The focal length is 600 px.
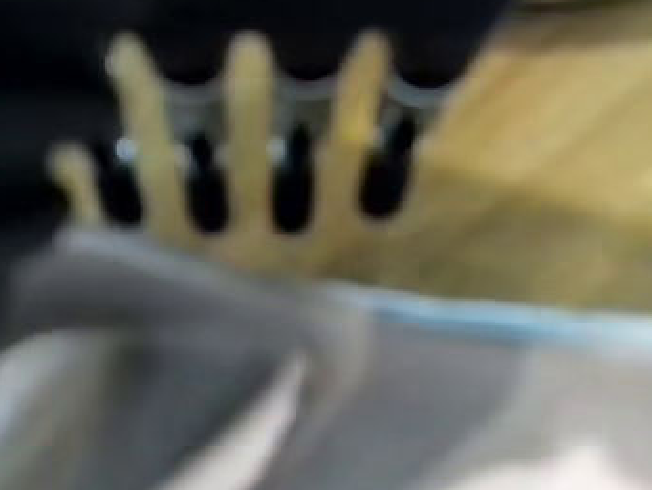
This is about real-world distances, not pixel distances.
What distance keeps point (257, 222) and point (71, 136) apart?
0.182 m

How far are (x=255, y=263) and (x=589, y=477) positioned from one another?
138 mm

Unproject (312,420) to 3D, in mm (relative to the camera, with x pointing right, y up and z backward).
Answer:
(-3, -45, -152)

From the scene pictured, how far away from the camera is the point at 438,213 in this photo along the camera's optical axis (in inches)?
8.64

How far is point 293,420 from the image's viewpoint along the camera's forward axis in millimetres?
151

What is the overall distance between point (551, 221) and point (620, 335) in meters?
0.060

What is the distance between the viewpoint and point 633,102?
0.720ft

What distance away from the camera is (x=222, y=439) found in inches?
5.47

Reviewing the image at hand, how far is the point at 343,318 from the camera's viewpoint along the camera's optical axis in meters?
0.167

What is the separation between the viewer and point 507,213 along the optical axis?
0.209 meters

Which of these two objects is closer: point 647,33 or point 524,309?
point 524,309

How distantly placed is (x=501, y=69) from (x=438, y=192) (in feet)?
0.199

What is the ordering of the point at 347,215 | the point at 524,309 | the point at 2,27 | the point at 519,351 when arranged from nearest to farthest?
the point at 2,27 → the point at 519,351 → the point at 524,309 → the point at 347,215

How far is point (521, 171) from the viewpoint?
218mm

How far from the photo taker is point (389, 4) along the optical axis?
0.085 meters

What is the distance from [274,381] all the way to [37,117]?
110 millimetres

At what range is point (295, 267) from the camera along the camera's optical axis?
226mm

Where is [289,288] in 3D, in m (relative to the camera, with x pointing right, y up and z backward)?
(-0.010, -0.012, -0.171)

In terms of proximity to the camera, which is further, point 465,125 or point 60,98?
point 465,125

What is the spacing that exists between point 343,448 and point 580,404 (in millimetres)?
57

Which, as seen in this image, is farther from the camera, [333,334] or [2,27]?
[333,334]

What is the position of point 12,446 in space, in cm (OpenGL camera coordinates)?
(-8.8, -5.7, -15.7)

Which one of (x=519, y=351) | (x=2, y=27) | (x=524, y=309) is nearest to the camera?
(x=2, y=27)
